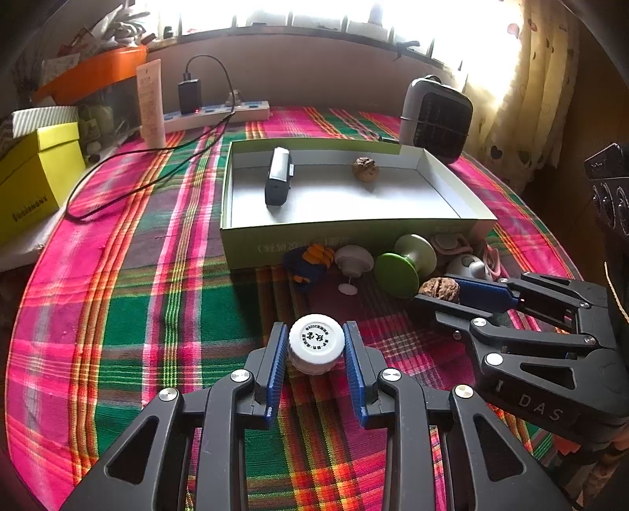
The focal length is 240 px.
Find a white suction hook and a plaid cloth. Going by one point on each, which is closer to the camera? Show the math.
White suction hook: pixel (352, 261), depth ≈ 14.9 cm
Plaid cloth: pixel (137, 315), depth ≈ 12.4 cm
Compare the depths: 12.4 < 14.9
Answer: plaid cloth
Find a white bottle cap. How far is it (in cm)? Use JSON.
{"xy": [316, 343], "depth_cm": 10.7}
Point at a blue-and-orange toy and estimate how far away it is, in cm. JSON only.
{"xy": [308, 261], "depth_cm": 14.4}
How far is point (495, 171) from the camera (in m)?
0.625
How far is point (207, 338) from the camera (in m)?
0.124
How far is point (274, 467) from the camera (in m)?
0.084
